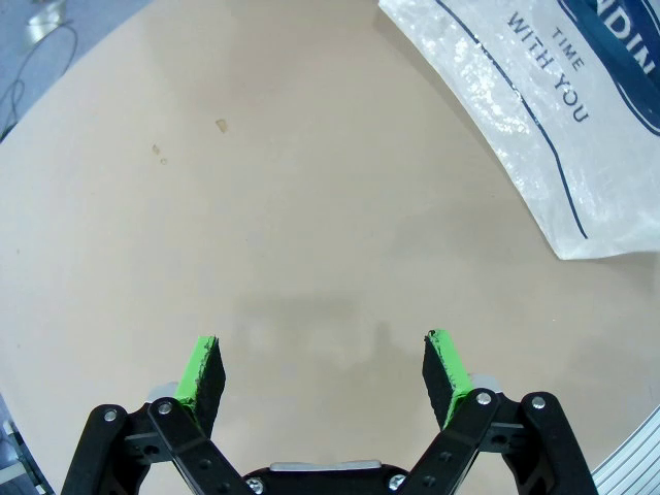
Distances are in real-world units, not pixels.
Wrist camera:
Between the spot at pixel <375, 335> and the spot at pixel <283, 308>, the distance is 7 cm.
The spot at pixel <375, 335> sits 24 cm from the camera.
The spot at pixel <438, 173> and the spot at pixel <295, 116> sit about 11 cm from each other.
The distance from the spot at pixel <312, 138> to the spot at pixel <370, 457> is 23 cm.
The spot at pixel <295, 116> sits 26 cm from the camera.
The distance from the camera to the spot at pixel <438, 173> is 25 cm.
